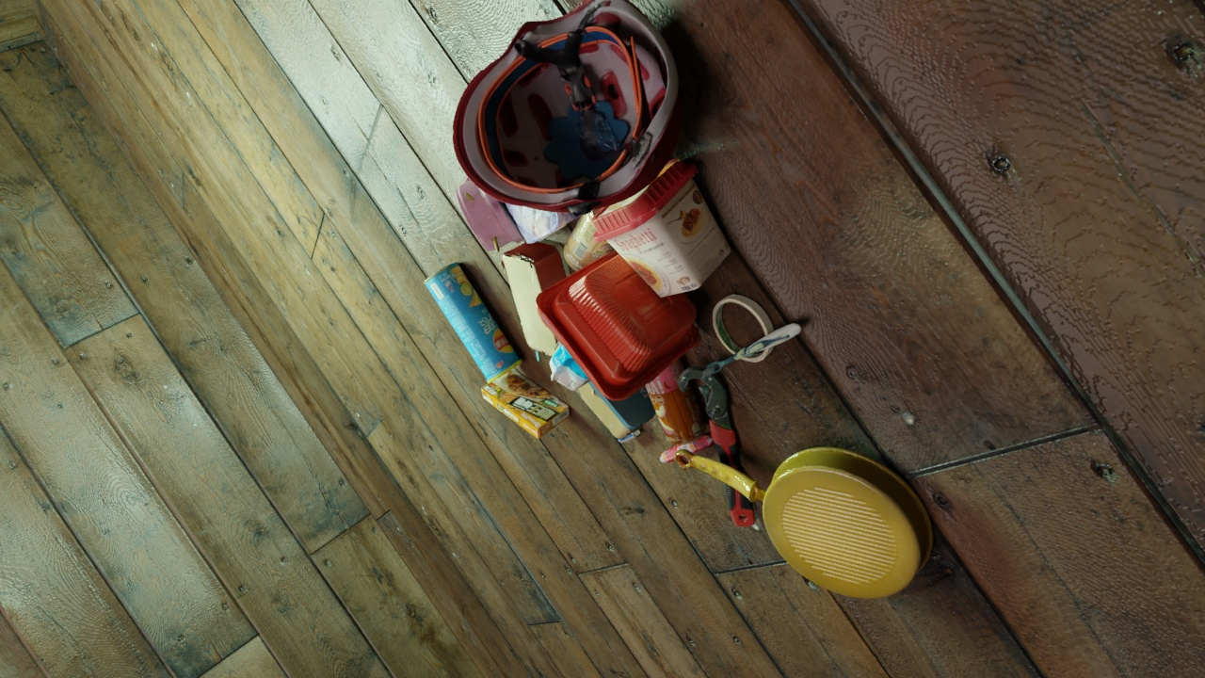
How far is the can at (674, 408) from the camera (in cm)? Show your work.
Opposite edges: (663, 370), (691, 442)
True span across the view: about 10.5 cm
Apparent span = sqrt((691 - 663)^2 + (442 - 370)^2) = 77 px
Focal length: about 860 px
Distance = focal length * true span / apparent span = 860 * 10.5 / 77 = 117.3 cm
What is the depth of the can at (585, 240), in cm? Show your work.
Opposite edges: (566, 262), (605, 240)
True span across the view: about 5.8 cm
Apparent span = sqrt((605 - 566)^2 + (262 - 240)^2) = 45 px
Distance = focal length * true span / apparent span = 860 * 5.8 / 45 = 110.8 cm
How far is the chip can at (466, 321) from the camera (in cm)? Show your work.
Opposite edges: (440, 270), (505, 371)
True span across the view: about 21.0 cm
Apparent span = sqrt((505 - 440)^2 + (371 - 270)^2) = 120 px
Distance = focal length * true span / apparent span = 860 * 21.0 / 120 = 150.5 cm
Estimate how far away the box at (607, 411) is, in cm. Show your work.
Opposite edges: (557, 346), (642, 426)
True span across the view: about 16.9 cm
Apparent span = sqrt((642 - 557)^2 + (426 - 346)^2) = 117 px
Distance = focal length * true span / apparent span = 860 * 16.9 / 117 = 124.2 cm
